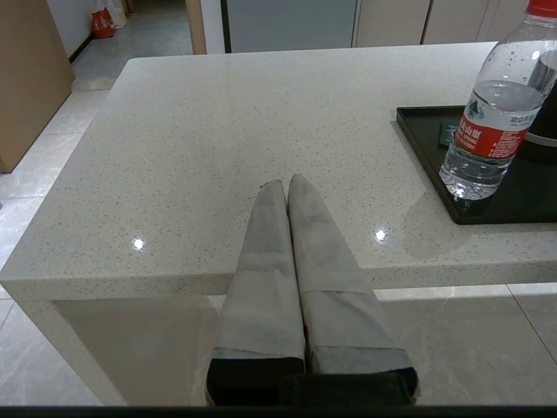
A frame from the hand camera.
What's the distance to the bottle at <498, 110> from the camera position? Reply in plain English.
Roughly 15.0 inches.
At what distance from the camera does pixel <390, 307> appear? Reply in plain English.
Pixel <390, 307> sits about 51.4 inches away.
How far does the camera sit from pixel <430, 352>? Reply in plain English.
47.4 inches.
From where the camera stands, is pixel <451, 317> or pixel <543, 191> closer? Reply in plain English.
The closer one is pixel <543, 191>.
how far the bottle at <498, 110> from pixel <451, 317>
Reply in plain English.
That's roughly 42.5 inches.
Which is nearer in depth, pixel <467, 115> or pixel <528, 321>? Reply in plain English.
Closer: pixel <467, 115>
